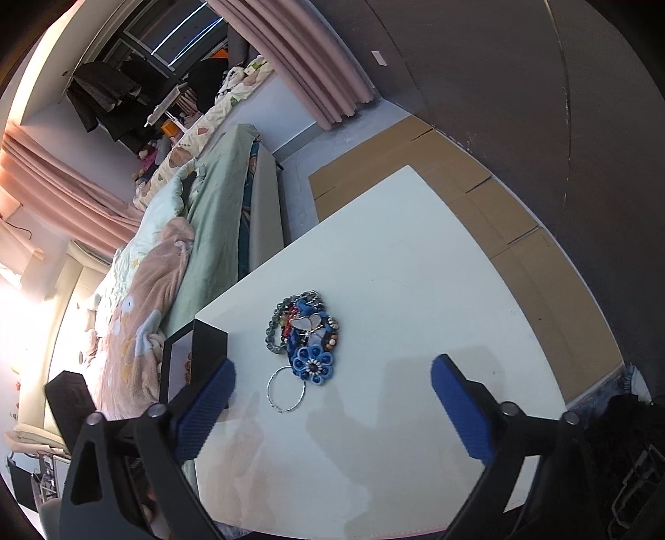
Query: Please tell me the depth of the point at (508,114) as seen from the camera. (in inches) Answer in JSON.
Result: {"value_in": 16.1}
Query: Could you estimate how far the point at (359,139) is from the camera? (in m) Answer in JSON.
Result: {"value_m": 1.257}
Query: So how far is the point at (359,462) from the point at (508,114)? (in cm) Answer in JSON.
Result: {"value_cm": 74.1}
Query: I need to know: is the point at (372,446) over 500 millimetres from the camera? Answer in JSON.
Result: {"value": false}
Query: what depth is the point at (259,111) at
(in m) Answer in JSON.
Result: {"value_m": 1.339}
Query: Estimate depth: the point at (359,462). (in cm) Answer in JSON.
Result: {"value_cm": 18.0}
